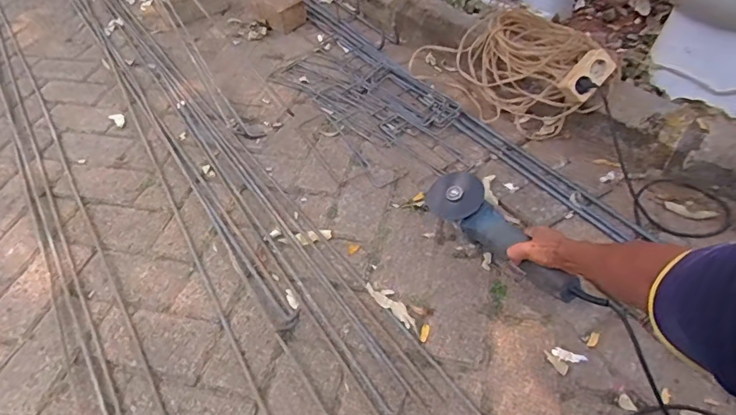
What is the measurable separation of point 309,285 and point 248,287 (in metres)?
0.106

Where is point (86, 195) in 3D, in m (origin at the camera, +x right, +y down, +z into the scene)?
(-0.589, -0.024, 0.982)

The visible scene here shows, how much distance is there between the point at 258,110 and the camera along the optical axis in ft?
3.866

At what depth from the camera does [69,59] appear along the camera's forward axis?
4.436ft

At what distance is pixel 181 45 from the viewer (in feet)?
4.511

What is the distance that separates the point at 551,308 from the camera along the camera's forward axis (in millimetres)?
747

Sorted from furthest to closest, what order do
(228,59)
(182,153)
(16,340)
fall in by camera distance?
(228,59) > (182,153) > (16,340)

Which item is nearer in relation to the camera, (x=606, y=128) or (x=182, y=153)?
(x=606, y=128)

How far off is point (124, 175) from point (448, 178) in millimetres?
699

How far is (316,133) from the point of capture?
1.095 metres

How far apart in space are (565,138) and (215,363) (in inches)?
33.04

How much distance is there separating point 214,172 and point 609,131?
823 mm

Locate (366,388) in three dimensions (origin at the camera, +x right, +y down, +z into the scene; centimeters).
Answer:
(-0.2, 26.4, 68.2)

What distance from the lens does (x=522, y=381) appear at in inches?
26.65

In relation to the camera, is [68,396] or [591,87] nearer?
[68,396]

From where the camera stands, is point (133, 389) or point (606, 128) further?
point (606, 128)

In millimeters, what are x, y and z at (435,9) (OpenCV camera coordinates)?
(178, -526, 1248)

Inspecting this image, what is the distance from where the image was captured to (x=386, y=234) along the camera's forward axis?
88.5 cm

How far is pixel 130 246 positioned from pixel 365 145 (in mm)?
520

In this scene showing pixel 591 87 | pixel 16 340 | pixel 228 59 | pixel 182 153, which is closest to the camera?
pixel 16 340

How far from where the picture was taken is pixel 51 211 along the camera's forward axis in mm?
954

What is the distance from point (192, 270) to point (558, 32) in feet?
3.200

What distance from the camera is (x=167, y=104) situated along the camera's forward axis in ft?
3.910
